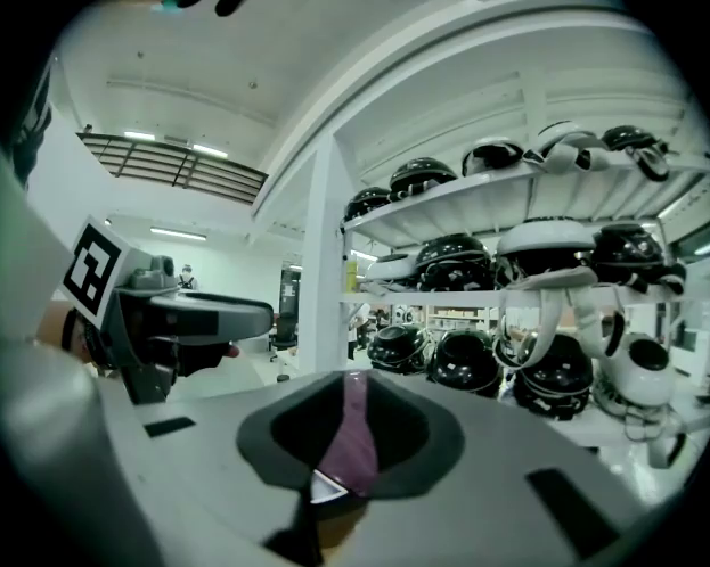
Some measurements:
the point at (235, 183) camera distance: 2.71 m
direct distance the point at (500, 339)–the point at (293, 353): 1.90 m
more distant: the point at (388, 173) or the point at (312, 134): the point at (388, 173)
point-to-point distance the point at (235, 183)–the point at (360, 166): 2.70 m
the point at (490, 186) distance to camera: 0.46 m
viewer distance to the point at (500, 339): 0.40 m
the point at (293, 353) camera range: 1.80 m
